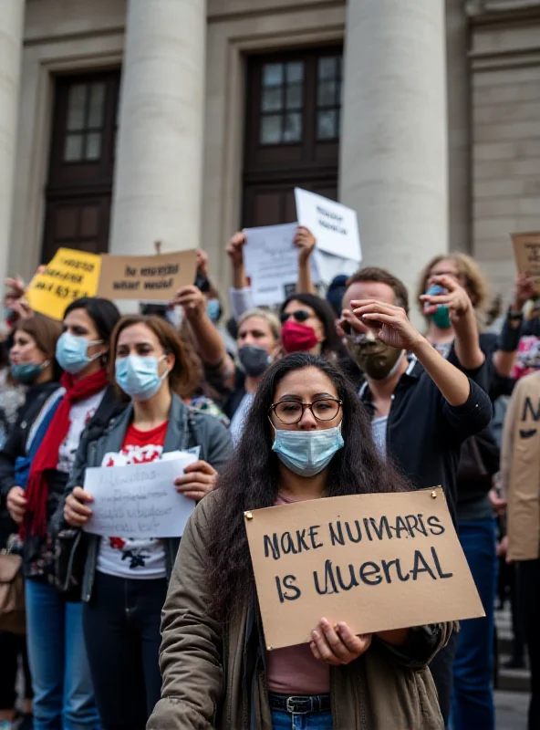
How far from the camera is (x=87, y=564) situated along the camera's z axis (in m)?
3.48

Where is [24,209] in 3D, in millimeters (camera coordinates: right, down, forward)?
(-4774, -3020, 15602)

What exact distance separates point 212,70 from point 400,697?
46.2ft

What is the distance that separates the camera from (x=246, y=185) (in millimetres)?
14805

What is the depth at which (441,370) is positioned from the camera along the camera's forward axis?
108 inches

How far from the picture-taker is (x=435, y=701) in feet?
7.38

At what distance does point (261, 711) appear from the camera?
2135 millimetres

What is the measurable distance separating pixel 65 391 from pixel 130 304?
6.82m

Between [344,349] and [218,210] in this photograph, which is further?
[218,210]

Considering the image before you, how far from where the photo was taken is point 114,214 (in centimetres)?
1198

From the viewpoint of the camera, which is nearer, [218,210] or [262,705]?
[262,705]

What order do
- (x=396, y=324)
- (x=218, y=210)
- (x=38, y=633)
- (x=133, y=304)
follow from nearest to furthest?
1. (x=396, y=324)
2. (x=38, y=633)
3. (x=133, y=304)
4. (x=218, y=210)

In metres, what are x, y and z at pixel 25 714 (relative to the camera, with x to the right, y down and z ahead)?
(-1.54, 2.21, 5.07)

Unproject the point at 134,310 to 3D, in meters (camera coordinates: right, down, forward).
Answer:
(-1.89, -0.76, 11.23)

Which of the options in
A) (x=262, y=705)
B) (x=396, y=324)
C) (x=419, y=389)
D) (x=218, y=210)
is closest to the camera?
(x=262, y=705)

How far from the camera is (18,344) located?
4996 mm

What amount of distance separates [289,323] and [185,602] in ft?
7.67

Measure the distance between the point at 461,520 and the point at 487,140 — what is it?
34.6ft

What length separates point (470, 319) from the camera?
3090 mm

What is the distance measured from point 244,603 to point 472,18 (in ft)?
42.7

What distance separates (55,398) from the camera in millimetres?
4527

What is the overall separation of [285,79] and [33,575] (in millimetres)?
12669
